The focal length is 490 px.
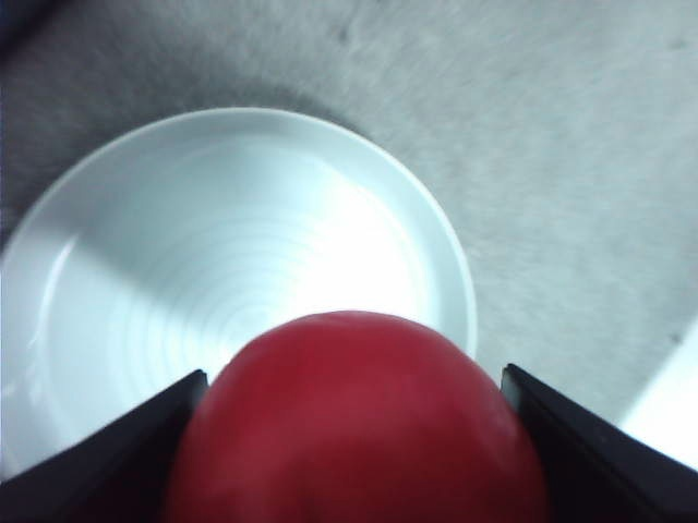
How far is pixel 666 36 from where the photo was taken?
0.831ft

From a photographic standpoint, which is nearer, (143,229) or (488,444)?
(488,444)

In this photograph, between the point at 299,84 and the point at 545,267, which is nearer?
the point at 299,84

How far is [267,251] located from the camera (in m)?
0.204

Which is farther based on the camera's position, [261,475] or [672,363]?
[672,363]

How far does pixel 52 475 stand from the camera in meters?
0.077

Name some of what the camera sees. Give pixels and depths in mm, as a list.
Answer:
- tomato (360, 426): 80 mm
- plate (142, 274): 192 mm

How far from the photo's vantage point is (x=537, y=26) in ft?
0.755

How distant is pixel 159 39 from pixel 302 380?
156 mm

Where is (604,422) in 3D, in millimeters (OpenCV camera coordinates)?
(46, 30, 93)

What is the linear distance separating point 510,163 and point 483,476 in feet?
0.601

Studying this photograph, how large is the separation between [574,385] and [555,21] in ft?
0.605

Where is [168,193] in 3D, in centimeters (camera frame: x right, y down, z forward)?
(-7.2, -2.6, 19.0)

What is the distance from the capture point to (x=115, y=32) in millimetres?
180

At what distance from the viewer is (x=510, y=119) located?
0.233 meters

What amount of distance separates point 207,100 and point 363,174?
0.067m

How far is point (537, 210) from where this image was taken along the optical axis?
245mm

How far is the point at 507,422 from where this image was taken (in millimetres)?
93
